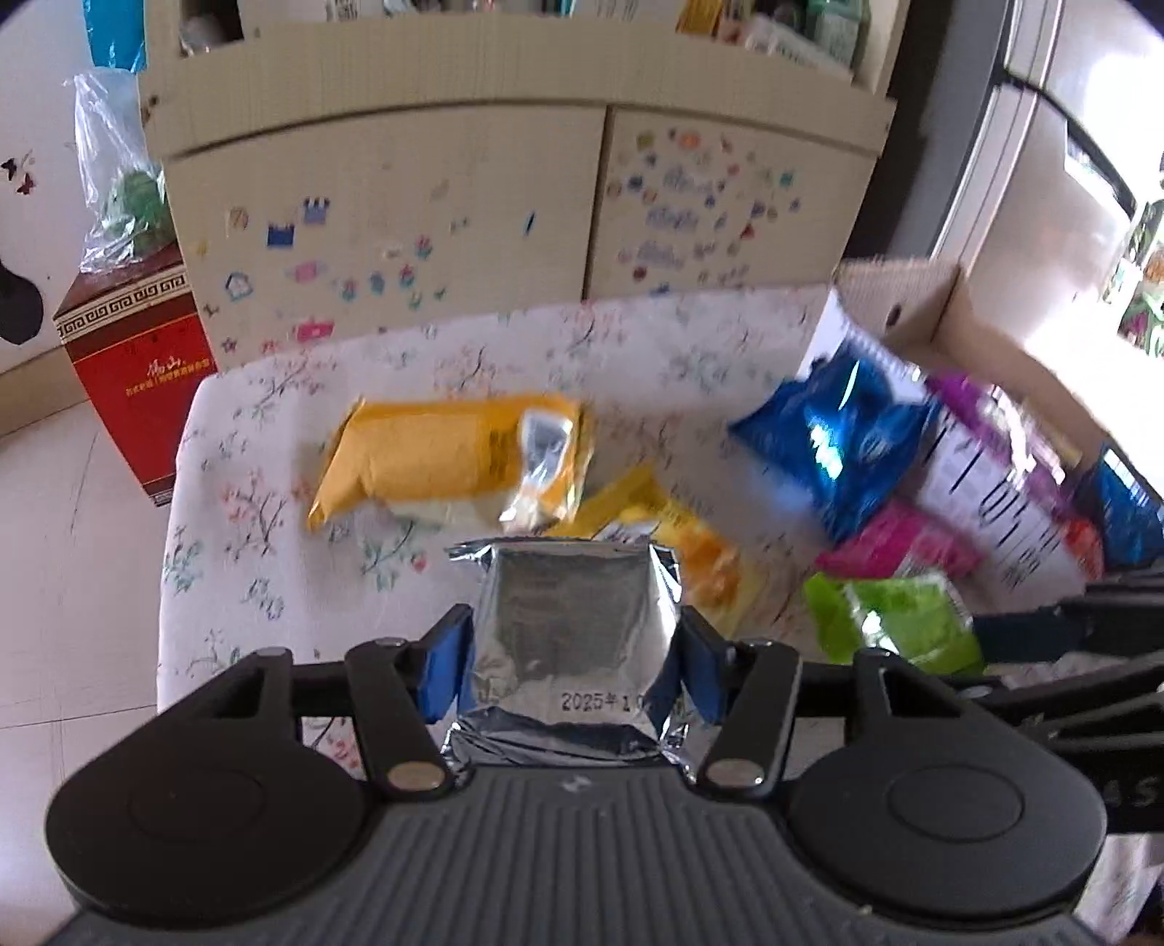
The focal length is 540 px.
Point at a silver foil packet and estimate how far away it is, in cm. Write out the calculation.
Position in the image: (572, 674)
Edges: (471, 652), (677, 657)
Size in the image = sqrt((677 - 471)^2 + (657 - 652)^2) = 206 px
True size ≈ 4.8 cm
Distance = focal length * true size / size in the image = 540 * 4.8 / 206 = 12.6 cm
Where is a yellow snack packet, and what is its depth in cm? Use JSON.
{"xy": [721, 583], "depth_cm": 20.9}
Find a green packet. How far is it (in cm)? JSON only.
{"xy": [919, 618], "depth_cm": 14.7}
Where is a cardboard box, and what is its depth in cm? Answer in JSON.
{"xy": [131, 333], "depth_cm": 38.3}
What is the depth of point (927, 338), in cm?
37.9
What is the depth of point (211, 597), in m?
0.196
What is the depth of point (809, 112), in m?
0.308
